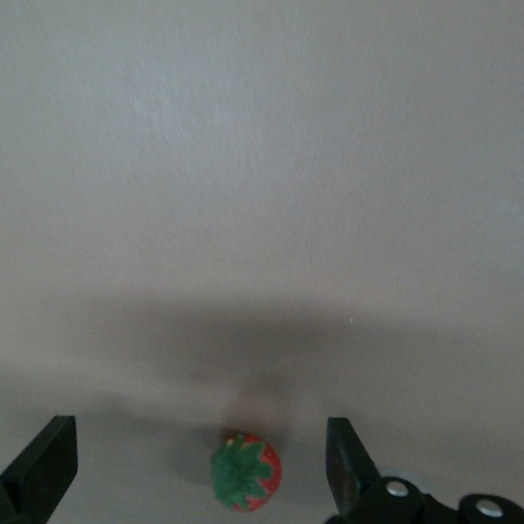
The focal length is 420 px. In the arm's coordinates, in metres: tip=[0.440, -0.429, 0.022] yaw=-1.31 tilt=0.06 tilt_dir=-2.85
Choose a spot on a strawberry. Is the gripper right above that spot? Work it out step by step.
Strawberry: pixel (246, 466)
Spot straight below the gripper: (207, 391)
Error right in the image ≈ 0.016 m
Error up in the image ≈ -0.024 m
Image right, in the arm's axes = (cos(yaw), sin(yaw)) = (cos(-1.31), sin(-1.31)) = (0.258, -0.966)
Image up, in the arm's axes = (-sin(yaw), cos(yaw)) = (0.966, 0.258)
Move = error right × image right + error up × image up = 0.016 × (0.258, -0.966) + (-0.024) × (0.966, 0.258) = (-0.019, -0.022) m
Goal = tip + move = (0.440, -0.429) + (-0.019, -0.022) = (0.421, -0.451) m
Distance to move = √((-0.019)² + (-0.022)²) = 0.029 m
Lined up (within 0.02 m)? 0.029 ≥ 0.02, so no
